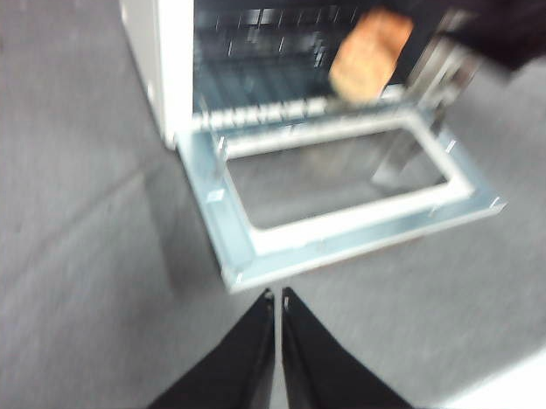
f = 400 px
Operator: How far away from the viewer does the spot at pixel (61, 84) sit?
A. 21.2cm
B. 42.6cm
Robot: B
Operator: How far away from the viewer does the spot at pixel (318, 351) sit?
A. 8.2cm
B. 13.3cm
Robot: A
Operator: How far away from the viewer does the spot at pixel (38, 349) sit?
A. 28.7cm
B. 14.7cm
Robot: A
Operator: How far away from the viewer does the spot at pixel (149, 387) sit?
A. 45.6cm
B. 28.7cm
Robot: B
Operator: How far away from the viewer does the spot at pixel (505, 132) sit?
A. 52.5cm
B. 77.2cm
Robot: A
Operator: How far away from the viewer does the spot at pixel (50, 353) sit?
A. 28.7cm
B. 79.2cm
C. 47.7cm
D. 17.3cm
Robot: A
